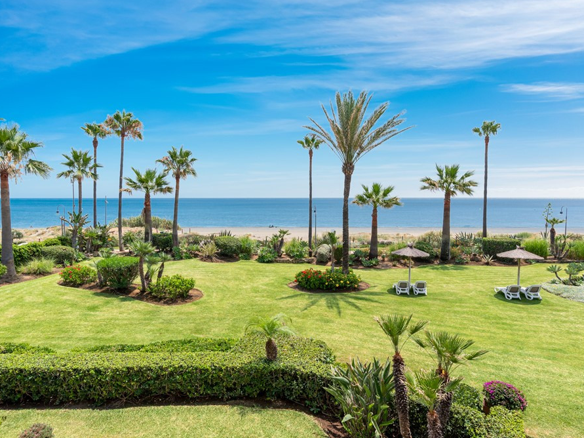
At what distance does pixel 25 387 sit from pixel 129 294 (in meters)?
7.53

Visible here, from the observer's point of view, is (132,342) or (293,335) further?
(132,342)

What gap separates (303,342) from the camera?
28.0ft

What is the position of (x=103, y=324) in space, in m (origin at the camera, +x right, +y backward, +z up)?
(-6.58, -10.89, -3.70)

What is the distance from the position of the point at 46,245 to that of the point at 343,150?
66.3ft

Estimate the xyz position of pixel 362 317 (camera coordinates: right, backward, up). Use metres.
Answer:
(2.65, -12.06, -3.72)

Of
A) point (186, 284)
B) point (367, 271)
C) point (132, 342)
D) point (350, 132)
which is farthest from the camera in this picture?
point (367, 271)

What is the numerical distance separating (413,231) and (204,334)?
217ft

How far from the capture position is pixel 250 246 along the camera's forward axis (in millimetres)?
24533

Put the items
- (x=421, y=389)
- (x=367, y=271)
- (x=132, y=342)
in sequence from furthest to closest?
(x=367, y=271)
(x=132, y=342)
(x=421, y=389)

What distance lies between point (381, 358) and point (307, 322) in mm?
3329

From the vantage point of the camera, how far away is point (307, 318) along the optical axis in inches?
470

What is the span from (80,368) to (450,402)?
721cm

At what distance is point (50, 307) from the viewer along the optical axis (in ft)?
39.7

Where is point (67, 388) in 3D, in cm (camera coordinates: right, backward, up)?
(-483, -666, -364)

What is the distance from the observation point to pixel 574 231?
62512 millimetres

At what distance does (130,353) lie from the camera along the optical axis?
7.48 meters

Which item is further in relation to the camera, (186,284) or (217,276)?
(217,276)

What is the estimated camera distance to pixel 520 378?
7905mm

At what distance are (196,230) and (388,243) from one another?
45.4m

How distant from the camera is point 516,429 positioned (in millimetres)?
5485

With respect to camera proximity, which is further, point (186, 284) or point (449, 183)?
point (449, 183)

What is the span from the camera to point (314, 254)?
23790 mm
